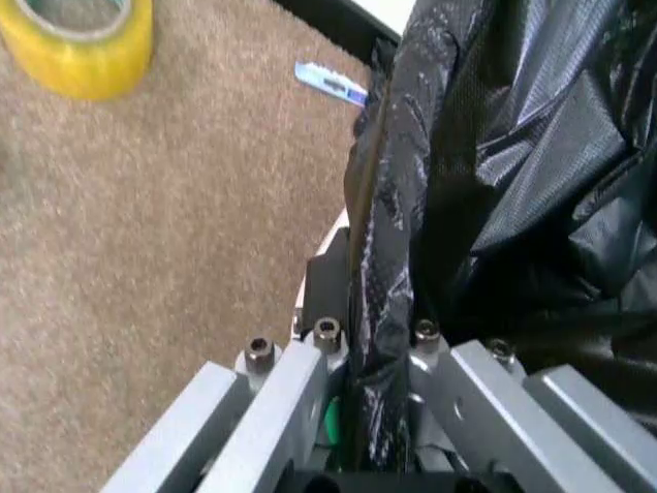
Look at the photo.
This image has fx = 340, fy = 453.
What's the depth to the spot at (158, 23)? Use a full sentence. The spot at (158, 23) appears at a camera distance of 35.0 cm.
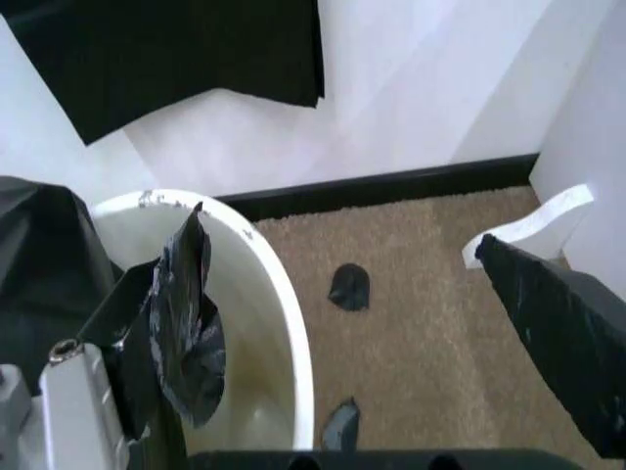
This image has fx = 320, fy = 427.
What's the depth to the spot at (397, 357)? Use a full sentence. The spot at (397, 357) appears at a camera distance of 45.3 cm.
